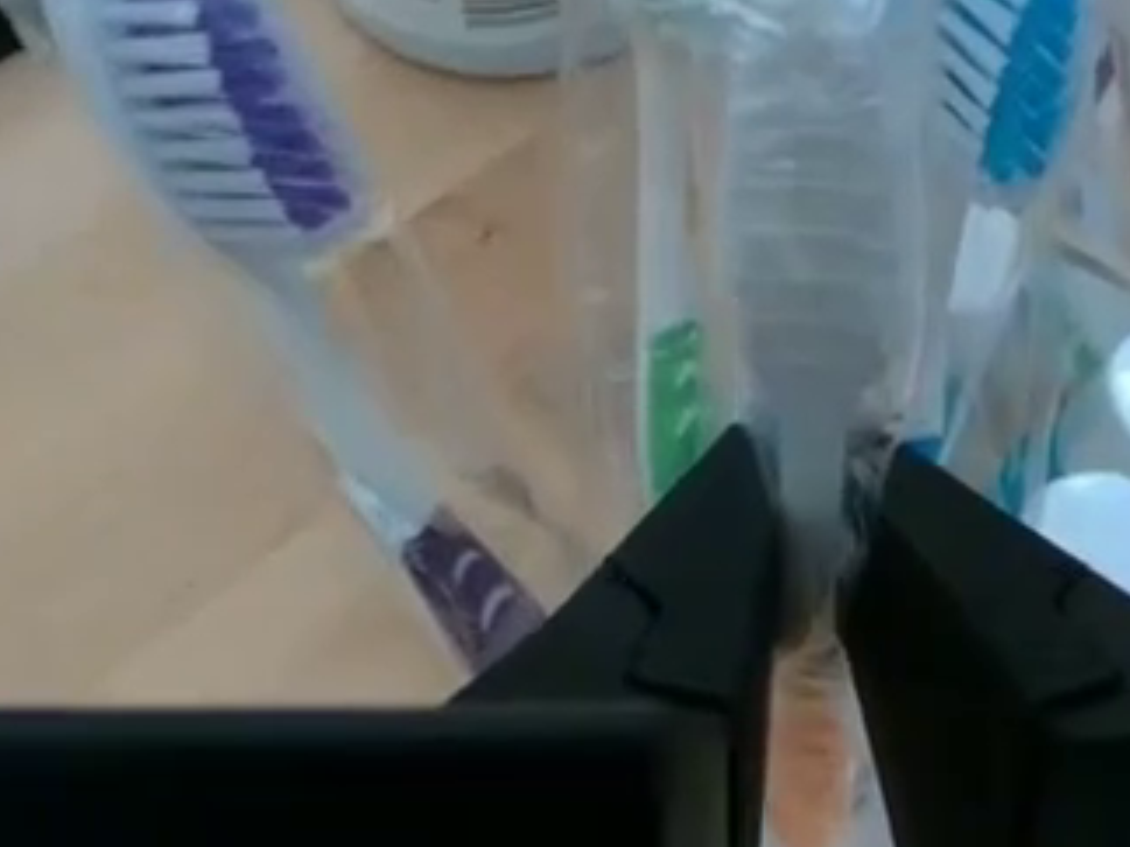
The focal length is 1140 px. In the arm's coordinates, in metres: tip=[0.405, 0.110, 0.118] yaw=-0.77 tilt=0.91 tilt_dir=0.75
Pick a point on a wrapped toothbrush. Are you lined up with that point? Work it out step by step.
Wrapped toothbrush: at (809, 225)
Where the gripper would land if it went straight down: (796, 464)
Offset right in the image ≈ -0.003 m
Offset up in the image ≈ 0.008 m
Image right, in the arm's axes = (cos(yaw), sin(yaw)) = (cos(-0.77), sin(-0.77)) = (0.718, -0.696)
Image up, in the arm's axes = (-sin(yaw), cos(yaw)) = (0.696, 0.718)
Move = offset right × image right + offset up × image up = -0.003 × (0.718, -0.696) + 0.008 × (0.696, 0.718) = (0.003, 0.008) m
New position = tip + move = (0.405, 0.110) + (0.003, 0.008) = (0.408, 0.118) m
Distance to move = √(0.003² + 0.008²) = 0.009 m
Lined up (within 0.02 m)? 0.009 < 0.02, so yes
